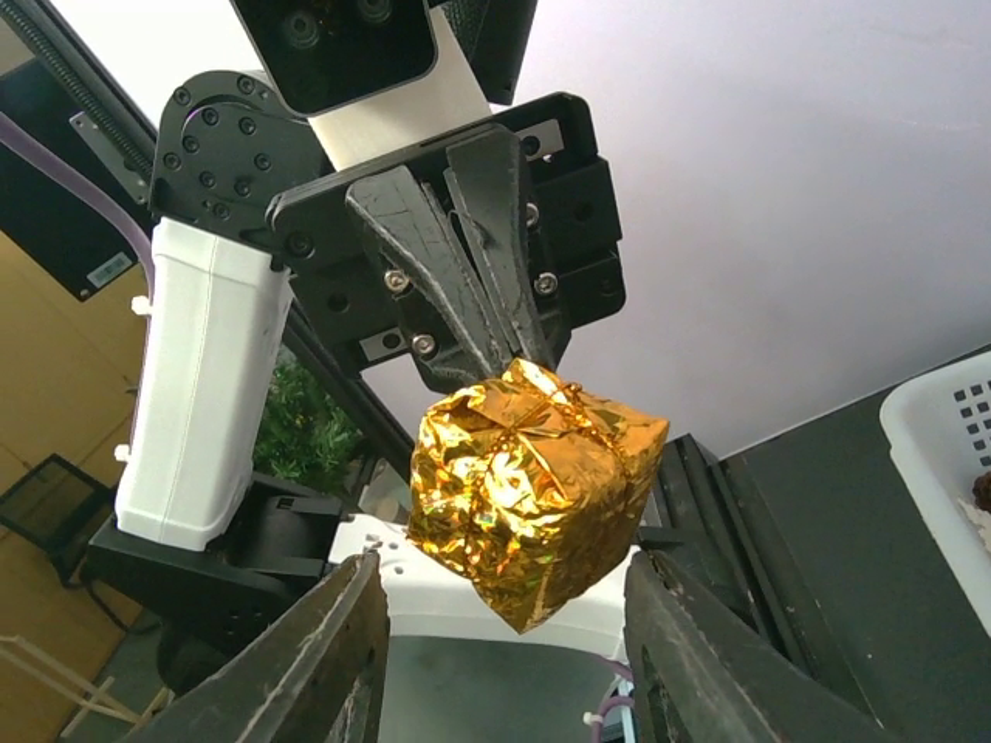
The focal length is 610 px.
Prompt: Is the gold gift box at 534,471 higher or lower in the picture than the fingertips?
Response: higher

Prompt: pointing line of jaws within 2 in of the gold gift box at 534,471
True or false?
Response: true

